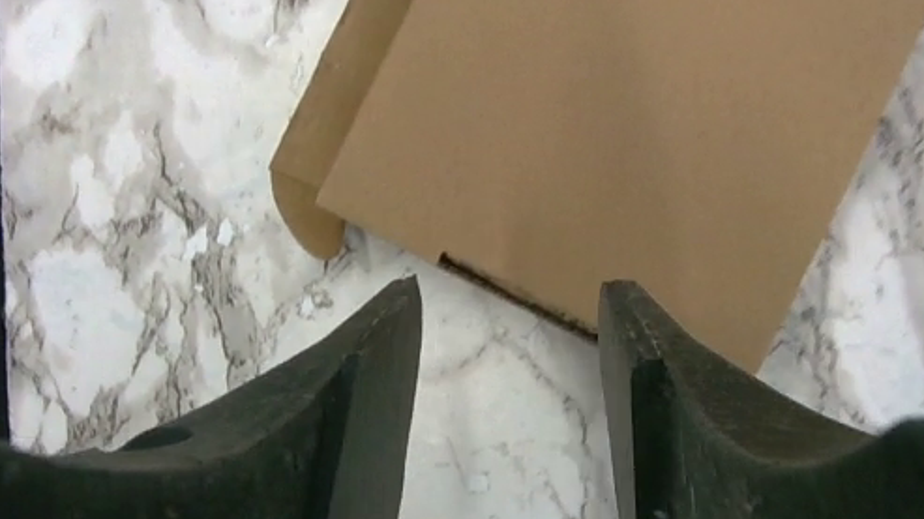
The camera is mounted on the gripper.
Is the plain brown cardboard paper box located at (621,44) less than 1.7 in away from the gripper tips or not?
A: No
B: Yes
A

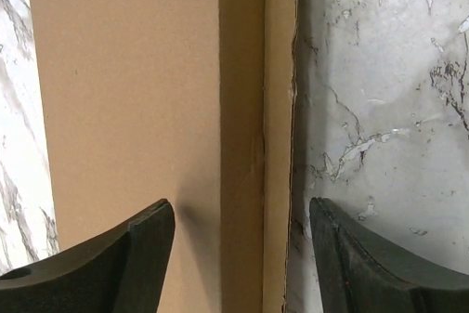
Is the plain brown cardboard paper box located at (164,32) less than 5 in away from the gripper tips or not?
A: Yes
B: No
A

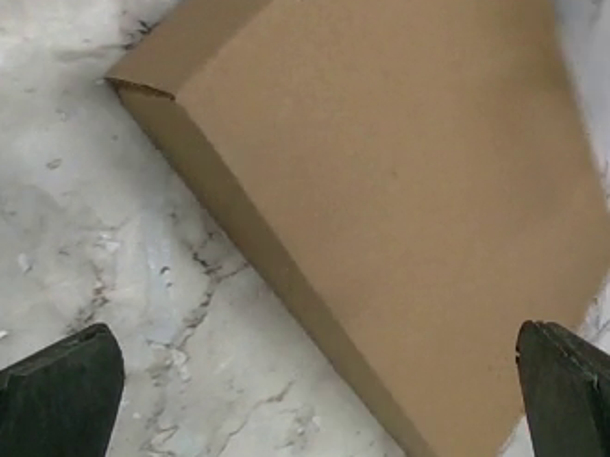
Is the plain brown cardboard paper box located at (357,95) less than 1.9 in away from the gripper tips or not?
A: Yes
B: No
B

